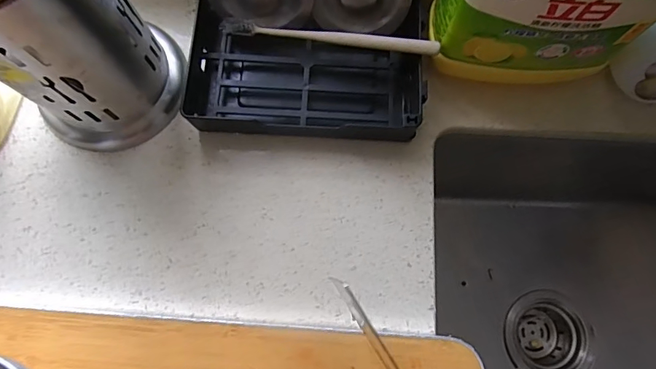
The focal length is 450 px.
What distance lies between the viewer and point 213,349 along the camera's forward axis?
1.073 feet

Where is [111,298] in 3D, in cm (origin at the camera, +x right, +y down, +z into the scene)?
(-16.1, 8.4, 34.8)

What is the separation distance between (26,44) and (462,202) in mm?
474

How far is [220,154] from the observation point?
1.223 ft

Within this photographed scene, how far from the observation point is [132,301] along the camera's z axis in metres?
0.348

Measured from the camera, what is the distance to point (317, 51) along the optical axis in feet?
1.246

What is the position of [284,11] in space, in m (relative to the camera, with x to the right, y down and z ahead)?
(-0.035, -0.142, 0.361)

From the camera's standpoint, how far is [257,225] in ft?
1.179

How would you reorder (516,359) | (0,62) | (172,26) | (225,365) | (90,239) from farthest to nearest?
1. (516,359)
2. (172,26)
3. (90,239)
4. (225,365)
5. (0,62)

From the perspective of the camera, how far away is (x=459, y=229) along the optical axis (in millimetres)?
565

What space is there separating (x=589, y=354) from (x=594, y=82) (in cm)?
32.8

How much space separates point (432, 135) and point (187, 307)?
23.7 cm

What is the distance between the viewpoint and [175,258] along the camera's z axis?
0.355 m

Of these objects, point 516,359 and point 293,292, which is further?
point 516,359

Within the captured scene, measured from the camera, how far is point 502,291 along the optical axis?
554 millimetres

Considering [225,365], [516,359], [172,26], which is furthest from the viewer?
[516,359]

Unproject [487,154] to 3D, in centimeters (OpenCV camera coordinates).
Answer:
(25.8, -4.9, 70.8)

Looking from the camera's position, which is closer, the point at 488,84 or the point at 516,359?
the point at 488,84

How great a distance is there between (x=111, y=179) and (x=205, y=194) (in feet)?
0.250

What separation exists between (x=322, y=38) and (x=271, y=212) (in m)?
0.145

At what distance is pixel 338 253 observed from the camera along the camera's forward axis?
354mm

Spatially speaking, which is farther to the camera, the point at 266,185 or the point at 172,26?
the point at 172,26

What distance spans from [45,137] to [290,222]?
0.214m
